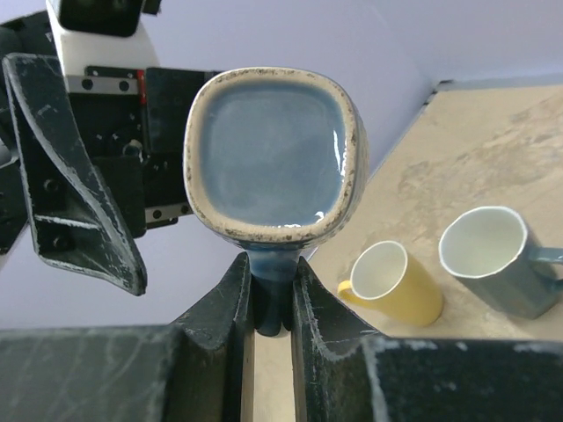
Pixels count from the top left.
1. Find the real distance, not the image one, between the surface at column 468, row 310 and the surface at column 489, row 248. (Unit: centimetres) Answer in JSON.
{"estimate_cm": 10.0}
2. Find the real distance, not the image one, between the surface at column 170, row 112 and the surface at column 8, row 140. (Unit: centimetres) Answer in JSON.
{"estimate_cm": 12.1}
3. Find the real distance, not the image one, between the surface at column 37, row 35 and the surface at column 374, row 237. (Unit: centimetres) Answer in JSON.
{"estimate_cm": 54.4}
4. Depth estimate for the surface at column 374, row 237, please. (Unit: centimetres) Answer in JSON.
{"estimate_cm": 65.6}
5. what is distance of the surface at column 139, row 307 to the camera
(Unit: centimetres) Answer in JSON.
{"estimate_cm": 72.9}
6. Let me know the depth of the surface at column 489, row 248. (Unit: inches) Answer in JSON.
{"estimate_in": 15.6}
